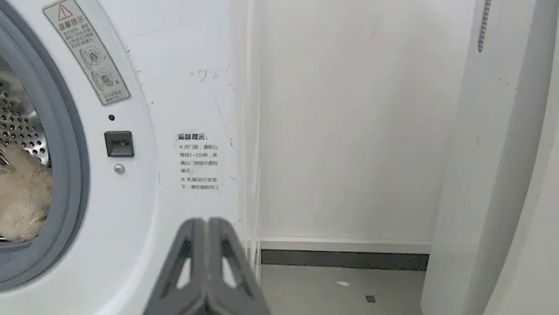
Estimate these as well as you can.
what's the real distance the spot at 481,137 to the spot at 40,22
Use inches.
About 20.8 in.
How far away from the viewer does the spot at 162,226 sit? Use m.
About 0.351 m.
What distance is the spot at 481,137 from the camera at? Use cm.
About 60.9 cm.
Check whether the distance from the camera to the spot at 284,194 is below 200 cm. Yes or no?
Yes.
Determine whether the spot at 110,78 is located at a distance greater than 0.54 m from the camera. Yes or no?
No.
